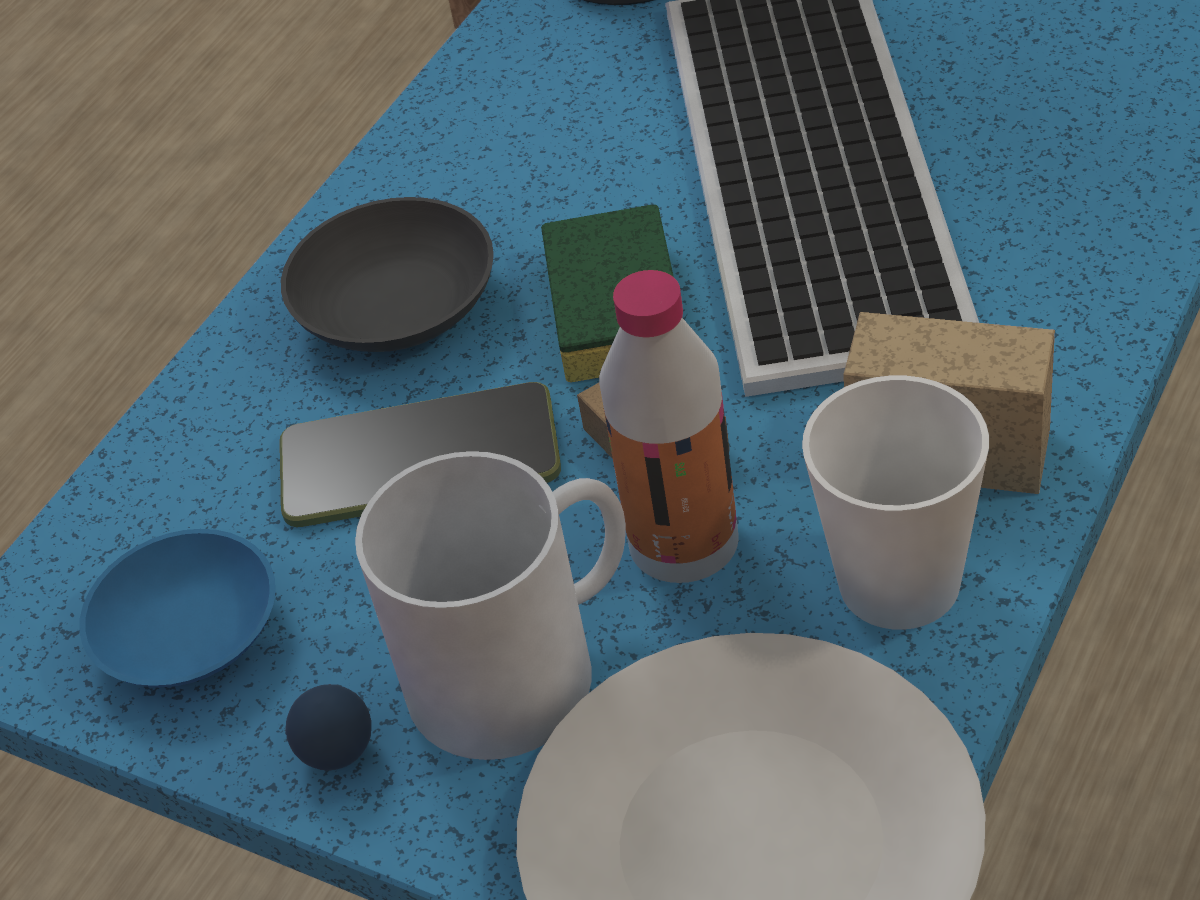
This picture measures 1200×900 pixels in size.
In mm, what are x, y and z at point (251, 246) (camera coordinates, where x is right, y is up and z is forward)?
(-429, 251, 2492)

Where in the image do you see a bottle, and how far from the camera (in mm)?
[667, 435], 926 mm

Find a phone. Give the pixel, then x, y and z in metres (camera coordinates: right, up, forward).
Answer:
(402, 437), at (-0.106, 0.007, 1.085)

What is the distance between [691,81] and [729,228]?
14.7cm

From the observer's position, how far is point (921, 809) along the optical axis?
88.4 centimetres

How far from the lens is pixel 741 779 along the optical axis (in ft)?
3.001

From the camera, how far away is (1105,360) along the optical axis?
42.10 inches

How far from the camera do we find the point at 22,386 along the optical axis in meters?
2.369

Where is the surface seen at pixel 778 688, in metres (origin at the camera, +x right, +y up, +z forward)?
(0.083, -0.110, 0.937)

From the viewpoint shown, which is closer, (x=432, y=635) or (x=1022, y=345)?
(x=432, y=635)

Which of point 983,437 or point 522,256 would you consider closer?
point 983,437

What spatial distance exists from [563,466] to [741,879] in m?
0.271

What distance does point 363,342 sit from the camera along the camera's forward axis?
110.6 cm

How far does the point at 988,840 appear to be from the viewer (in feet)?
5.889

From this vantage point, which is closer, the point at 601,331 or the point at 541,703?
the point at 541,703

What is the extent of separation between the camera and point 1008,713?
927mm

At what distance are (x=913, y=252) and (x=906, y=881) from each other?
1.289 ft

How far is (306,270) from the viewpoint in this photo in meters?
1.171

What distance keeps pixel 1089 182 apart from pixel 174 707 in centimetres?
59.2
